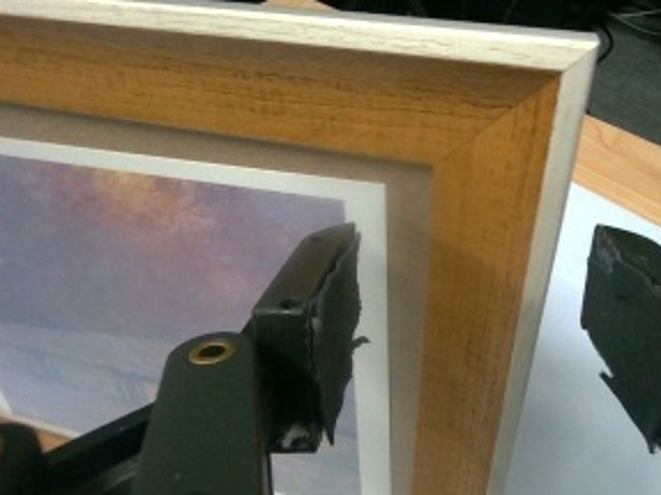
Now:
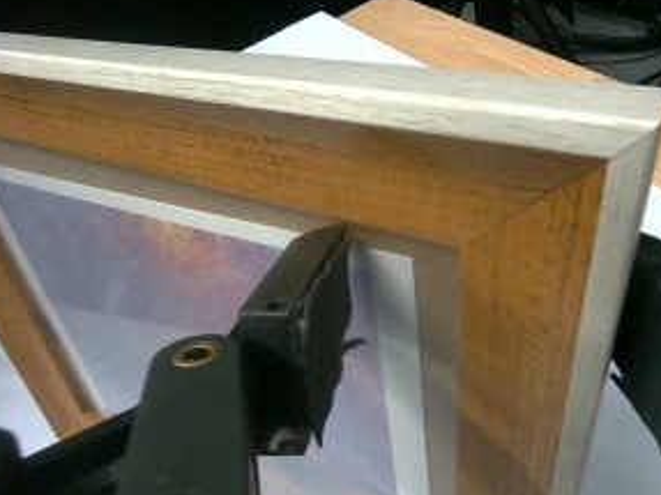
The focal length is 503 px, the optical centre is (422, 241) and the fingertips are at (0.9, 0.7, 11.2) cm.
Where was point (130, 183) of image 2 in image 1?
[82, 132]
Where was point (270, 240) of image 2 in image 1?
[244, 181]
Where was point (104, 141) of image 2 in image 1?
[62, 85]
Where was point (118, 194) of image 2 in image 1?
[64, 146]
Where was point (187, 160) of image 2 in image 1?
[164, 100]
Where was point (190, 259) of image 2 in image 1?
[147, 210]
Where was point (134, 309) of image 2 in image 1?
[67, 275]
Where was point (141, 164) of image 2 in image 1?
[105, 108]
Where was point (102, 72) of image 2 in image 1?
[83, 7]
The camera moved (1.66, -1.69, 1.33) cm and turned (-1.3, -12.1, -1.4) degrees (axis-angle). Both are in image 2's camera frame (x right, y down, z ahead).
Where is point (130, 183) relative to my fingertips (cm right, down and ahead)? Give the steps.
Match in image 1: (82, 132)
Lens distortion: small
With the camera's turn undone = (82, 132) rotated by (1.3, 12.1, 1.4) degrees = (220, 126)
Disparity in x = 220 − 130 = 90 px
Pixels from centre = 220 − 422 = -202 px
Depth = (focal length × move right − pixels from centre × move ahead) ÷ disparity = (503 × 1.66 − (-202) × 1.33) ÷ 90 = (834.98 − (-268.66)) ÷ 90 = 1103.64 ÷ 90 = 12.3 cm
Right of the camera = (x − centre x) × depth ÷ focal length = (130 − 422) × 12.3 ÷ 503 = -7.1 cm
Down from the camera = (y − centre y) × depth ÷ focal length = (183 − 241) × 12.3 ÷ 503 = -1.4 cm
From the fingertips = (right, down, depth) − fingertips = (-7.1, -1.4, 12.3) − (0.9, 0.7, 11.2) = (-8.0, -2.1, 1.1) cm
If I closed now, would that point be between the fingertips? no
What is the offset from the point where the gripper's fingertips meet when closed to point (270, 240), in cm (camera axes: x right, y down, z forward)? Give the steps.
Match in image 1: (244, 181)
Lens distortion: small
With the camera's turn undone = (244, 181) rotated by (1.3, 12.1, 1.4) degrees = (358, 170)
Disparity in x = 358 − 270 = 88 px
Pixels from centre = 358 − 422 = -64 px
Depth = (focal length × move right − pixels from centre × move ahead) ÷ disparity = (503 × 1.66 − (-64) × 1.33) ÷ 88 = (834.98 − (-85.12)) ÷ 88 = 920.1 ÷ 88 = 10.5 cm
Right of the camera = (x − centre x) × depth ÷ focal length = (270 − 422) × 10.5 ÷ 503 = -3.2 cm
Down from the camera = (y − centre y) × depth ÷ focal length = (240 − 241) × 10.5 ÷ 503 = 0.0 cm
From the fingertips = (right, down, depth) − fingertips = (-3.2, 0.0, 10.5) − (0.9, 0.7, 11.2) = (-4.1, -0.7, -0.7) cm
If I closed now, would that point be between the fingertips? maybe
